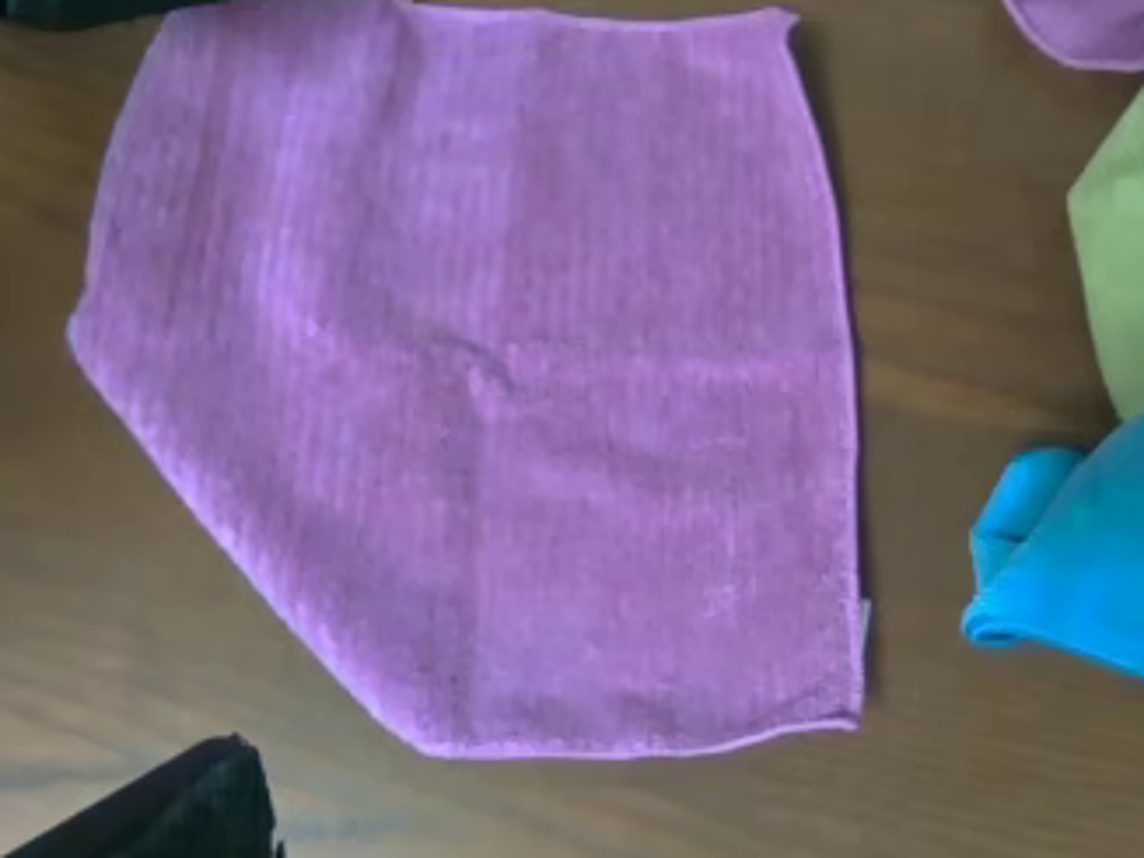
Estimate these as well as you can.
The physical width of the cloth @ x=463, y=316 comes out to 28.2 centimetres.
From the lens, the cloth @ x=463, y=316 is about 43.5 centimetres away.
